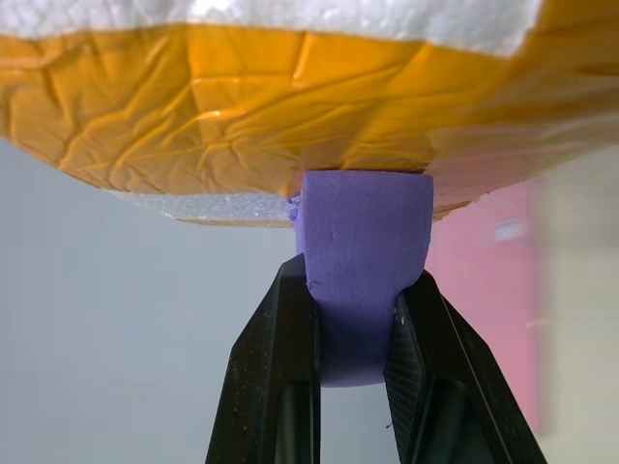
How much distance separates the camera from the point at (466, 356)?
2.5 in
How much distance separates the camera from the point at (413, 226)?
2.7 in
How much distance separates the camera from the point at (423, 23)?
1.6 in
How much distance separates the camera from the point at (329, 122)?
2.2 in
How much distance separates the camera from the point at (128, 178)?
3.1 in
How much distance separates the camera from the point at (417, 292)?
2.9 in
